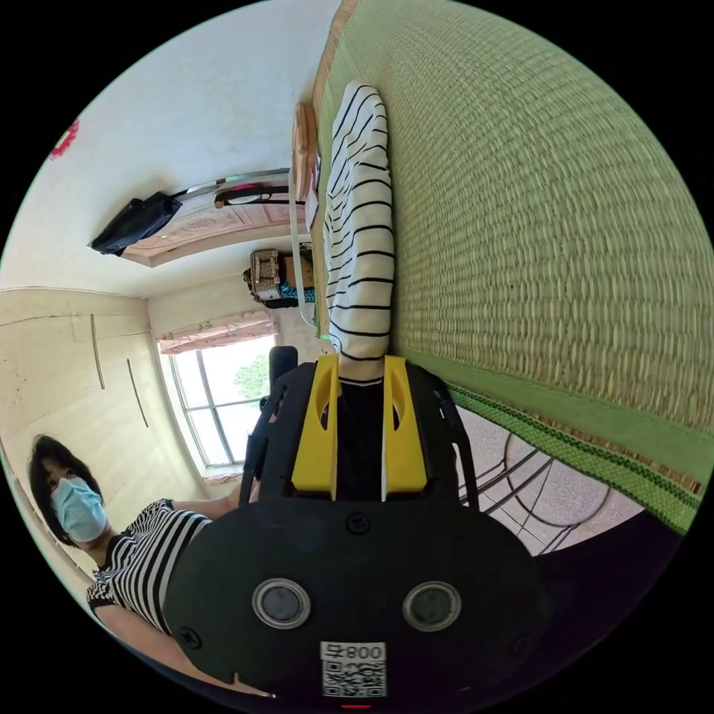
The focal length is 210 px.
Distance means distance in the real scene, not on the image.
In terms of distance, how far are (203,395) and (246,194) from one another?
10.101 ft

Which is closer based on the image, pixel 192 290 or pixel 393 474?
pixel 393 474

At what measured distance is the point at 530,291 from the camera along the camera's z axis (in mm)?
69

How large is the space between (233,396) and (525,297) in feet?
11.778

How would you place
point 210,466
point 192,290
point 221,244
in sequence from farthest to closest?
point 210,466 → point 192,290 → point 221,244

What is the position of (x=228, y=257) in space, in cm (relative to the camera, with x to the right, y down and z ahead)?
(-146.7, -116.8, 188.2)

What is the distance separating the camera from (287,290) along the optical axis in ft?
7.232

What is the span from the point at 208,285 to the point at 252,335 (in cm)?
98.0

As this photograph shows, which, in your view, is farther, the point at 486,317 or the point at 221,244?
the point at 221,244

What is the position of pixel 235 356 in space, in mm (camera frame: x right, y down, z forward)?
(-1854, -101, 2775)

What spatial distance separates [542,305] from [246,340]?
3.041 m

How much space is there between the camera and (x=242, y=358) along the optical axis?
281.1cm

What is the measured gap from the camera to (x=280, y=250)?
204.2cm

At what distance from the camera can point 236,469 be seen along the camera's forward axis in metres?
3.188

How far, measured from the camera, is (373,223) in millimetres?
168

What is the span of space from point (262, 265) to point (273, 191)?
113.4 cm

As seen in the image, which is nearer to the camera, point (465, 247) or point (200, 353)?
point (465, 247)

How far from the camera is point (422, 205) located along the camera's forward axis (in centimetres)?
13.3

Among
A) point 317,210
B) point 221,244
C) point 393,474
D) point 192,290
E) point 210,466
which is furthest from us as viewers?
point 210,466

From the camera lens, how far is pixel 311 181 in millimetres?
606

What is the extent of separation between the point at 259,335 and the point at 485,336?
2.942m

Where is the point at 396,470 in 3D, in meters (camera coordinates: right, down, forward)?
(0.012, 0.036, 0.065)

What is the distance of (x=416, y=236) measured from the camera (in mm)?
150
